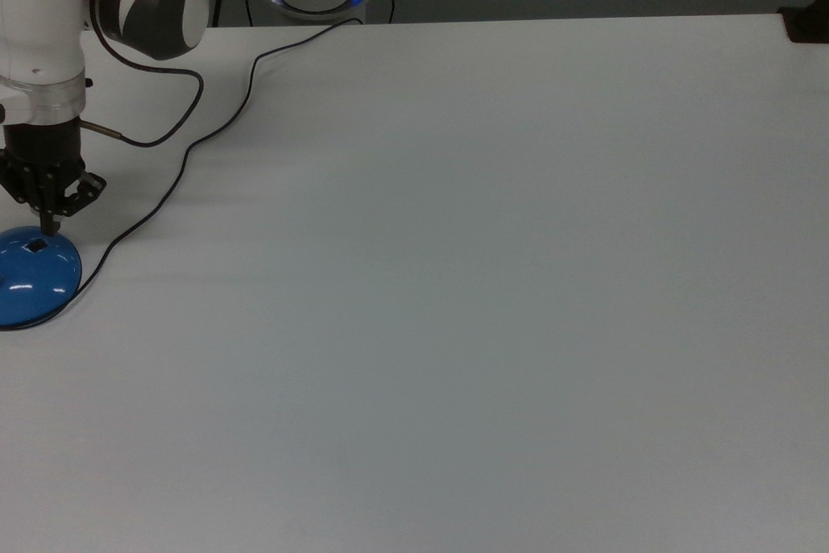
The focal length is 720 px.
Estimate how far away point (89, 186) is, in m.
0.79
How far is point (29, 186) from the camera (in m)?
0.79
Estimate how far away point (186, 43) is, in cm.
71.4
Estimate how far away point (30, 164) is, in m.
0.74
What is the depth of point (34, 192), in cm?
79.4
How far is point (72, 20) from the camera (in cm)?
64.7
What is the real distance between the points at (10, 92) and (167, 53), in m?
0.15
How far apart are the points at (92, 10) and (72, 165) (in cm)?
16.5
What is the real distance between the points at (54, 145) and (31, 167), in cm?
6.2
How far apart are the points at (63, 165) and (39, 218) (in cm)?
9.5
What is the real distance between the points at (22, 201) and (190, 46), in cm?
27.2
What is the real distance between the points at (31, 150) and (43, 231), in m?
0.14
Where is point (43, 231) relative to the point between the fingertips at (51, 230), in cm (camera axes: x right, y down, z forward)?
-0.3, 0.2, -1.3
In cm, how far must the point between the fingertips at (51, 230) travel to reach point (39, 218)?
2.9
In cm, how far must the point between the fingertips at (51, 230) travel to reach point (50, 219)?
3.3
